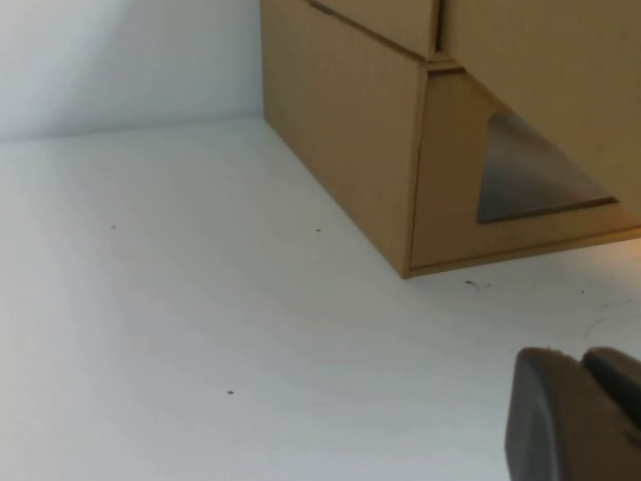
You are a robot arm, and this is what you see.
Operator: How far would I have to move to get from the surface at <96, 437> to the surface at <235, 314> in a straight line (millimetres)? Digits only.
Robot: 106
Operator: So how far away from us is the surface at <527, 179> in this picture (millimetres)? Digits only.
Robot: 455
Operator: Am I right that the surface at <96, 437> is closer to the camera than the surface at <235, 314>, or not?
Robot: yes
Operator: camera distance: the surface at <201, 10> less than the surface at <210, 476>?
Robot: no
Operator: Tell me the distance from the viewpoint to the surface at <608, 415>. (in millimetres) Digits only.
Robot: 91
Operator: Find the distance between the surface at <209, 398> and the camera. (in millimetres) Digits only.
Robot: 325
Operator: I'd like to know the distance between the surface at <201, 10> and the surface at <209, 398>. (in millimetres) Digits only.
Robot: 375
